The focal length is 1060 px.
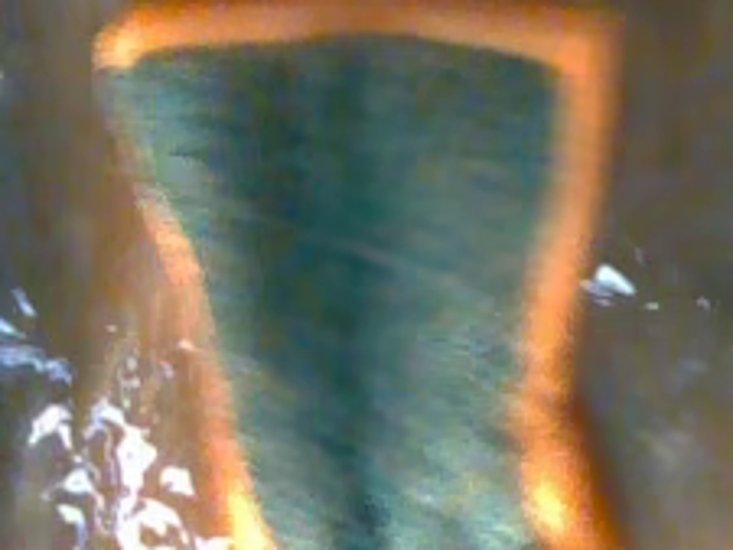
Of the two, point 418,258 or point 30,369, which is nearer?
point 418,258

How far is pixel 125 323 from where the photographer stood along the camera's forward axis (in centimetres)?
14.9

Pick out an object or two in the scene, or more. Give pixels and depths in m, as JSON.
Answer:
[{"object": "orange-edged green sponge", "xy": [376, 327], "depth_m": 0.118}]

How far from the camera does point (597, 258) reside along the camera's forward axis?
139 mm

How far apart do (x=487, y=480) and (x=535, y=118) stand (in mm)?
44

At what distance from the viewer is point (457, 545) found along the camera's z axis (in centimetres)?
12.9

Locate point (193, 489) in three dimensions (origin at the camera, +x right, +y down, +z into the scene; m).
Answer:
(-0.024, 0.031, 0.157)

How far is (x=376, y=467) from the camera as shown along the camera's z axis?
0.125 m

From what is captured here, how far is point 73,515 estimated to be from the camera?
0.161 m

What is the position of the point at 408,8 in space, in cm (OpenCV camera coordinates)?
(0.5, -2.7, 10.7)

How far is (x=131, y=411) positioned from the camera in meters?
0.154

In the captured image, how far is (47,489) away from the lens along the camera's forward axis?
159 mm

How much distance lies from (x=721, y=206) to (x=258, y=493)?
6.9 centimetres

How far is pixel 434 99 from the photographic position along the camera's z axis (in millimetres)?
109

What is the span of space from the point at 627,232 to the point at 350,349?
43mm

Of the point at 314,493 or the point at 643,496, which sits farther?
the point at 643,496
